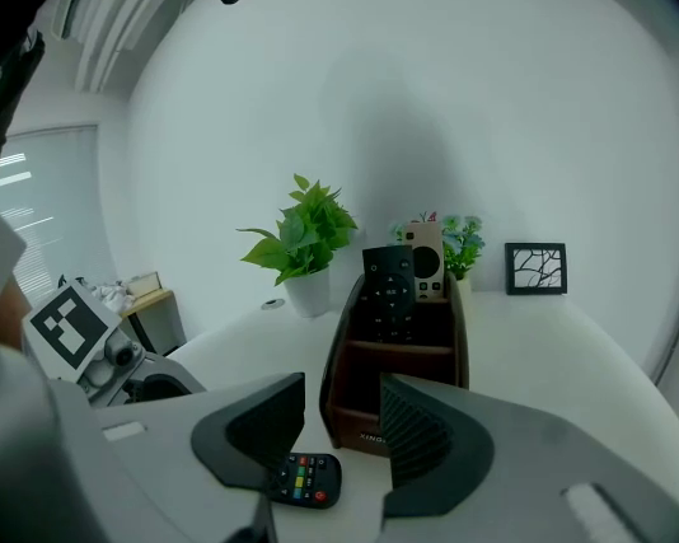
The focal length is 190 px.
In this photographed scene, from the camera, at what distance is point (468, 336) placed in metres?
0.253

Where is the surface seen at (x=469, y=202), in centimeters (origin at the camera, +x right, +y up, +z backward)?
(28.1, 15.3, -35.8)

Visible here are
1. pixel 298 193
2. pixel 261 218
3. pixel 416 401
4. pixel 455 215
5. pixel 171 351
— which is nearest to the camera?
pixel 416 401

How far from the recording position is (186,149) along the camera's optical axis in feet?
2.178

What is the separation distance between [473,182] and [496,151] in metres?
0.087

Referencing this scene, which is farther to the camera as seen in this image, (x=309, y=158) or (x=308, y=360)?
(x=309, y=158)

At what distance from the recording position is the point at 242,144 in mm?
539

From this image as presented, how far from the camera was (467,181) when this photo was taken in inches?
13.66

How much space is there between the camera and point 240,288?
2.436 ft

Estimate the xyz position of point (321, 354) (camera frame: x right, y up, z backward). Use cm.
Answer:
(-2.9, -13.0, -28.5)

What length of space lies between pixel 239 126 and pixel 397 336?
76.0 cm

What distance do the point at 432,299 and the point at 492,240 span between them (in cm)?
33.0

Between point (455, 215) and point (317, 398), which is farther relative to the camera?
point (455, 215)

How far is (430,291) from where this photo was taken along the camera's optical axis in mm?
188

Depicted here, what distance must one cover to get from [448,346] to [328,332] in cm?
24.0

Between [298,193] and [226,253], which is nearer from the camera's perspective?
[298,193]

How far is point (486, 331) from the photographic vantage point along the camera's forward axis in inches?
9.94

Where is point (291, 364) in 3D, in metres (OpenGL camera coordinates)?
(-0.074, -0.142, -0.271)

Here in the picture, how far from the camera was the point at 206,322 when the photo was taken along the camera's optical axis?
3.250 ft

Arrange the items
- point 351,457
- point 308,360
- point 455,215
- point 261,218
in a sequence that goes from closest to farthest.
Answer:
point 351,457, point 308,360, point 455,215, point 261,218

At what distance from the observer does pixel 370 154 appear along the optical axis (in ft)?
1.350

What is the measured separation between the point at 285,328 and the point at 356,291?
248mm
